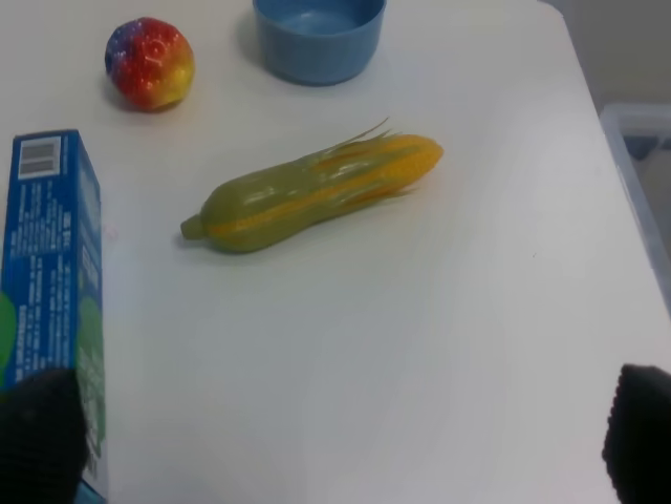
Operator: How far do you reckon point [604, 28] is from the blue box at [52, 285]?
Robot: approx. 57.0 centimeters
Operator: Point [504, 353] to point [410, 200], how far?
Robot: approx. 14.1 centimeters
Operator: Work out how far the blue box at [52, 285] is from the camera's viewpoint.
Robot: approx. 35.2 centimeters
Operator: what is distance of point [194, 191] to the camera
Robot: approx. 48.0 centimeters
